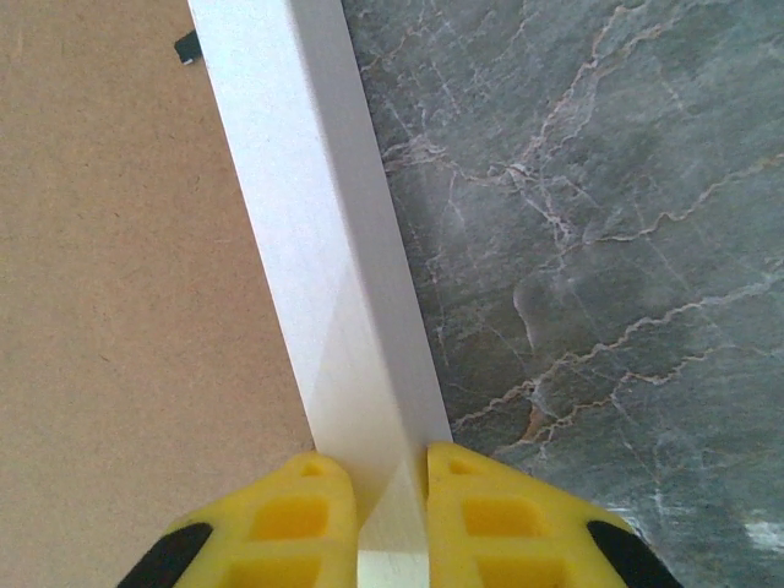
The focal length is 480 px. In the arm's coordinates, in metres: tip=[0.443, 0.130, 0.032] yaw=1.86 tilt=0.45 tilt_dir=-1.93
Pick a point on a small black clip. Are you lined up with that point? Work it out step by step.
Small black clip: at (188, 47)
Going straight down, the gripper lands at: (398, 470)
Offset right in the image ~ -0.056 m
Offset up in the image ~ 0.086 m
Image right, in the arm's axes = (cos(yaw), sin(yaw)) = (cos(1.86), sin(1.86)) = (-0.285, 0.958)
Image up, in the arm's axes = (-sin(yaw), cos(yaw)) = (-0.958, -0.285)
Move = offset right * image right + offset up * image up = -0.056 * (-0.285, 0.958) + 0.086 * (-0.958, -0.285) = (-0.066, -0.078) m
New position = tip + move = (0.443, 0.130) + (-0.066, -0.078) = (0.377, 0.052) m
Length of the move = sqrt((-0.066)**2 + (-0.078)**2) = 0.102 m
Lined up (within 0.02 m)? 0.102 >= 0.02, so no
